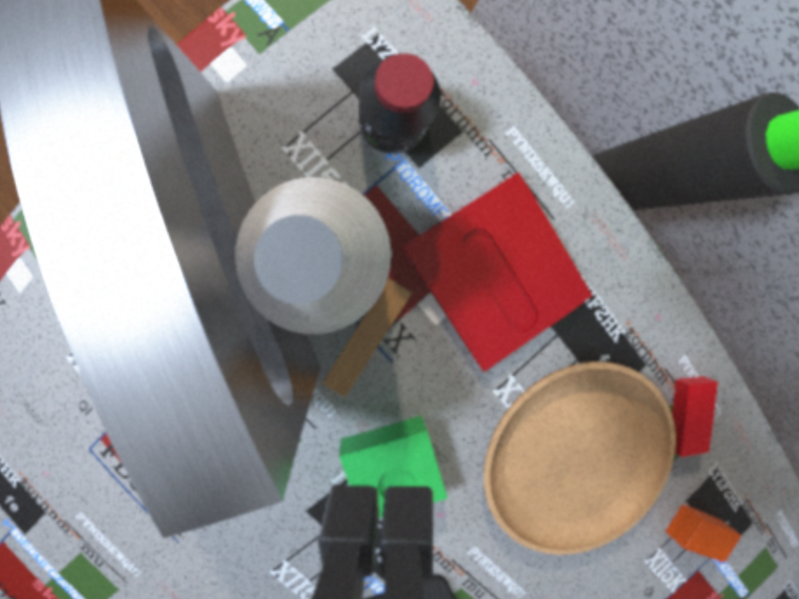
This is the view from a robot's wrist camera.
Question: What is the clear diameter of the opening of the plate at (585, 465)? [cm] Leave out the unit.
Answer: 14.8

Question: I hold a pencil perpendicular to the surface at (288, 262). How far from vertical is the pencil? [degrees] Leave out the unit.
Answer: 0

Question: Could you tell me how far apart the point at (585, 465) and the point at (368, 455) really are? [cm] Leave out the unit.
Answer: 17.3

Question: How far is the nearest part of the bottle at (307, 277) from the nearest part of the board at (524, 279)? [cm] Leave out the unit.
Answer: 1.5

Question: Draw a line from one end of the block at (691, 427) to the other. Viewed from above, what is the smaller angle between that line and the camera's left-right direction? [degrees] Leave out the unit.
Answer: 90

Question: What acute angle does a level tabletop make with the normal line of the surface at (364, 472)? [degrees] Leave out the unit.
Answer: 90

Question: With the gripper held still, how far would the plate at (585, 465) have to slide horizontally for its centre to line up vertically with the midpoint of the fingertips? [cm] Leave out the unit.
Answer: 19.0

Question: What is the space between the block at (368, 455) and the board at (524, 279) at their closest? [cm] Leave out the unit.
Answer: 5.4

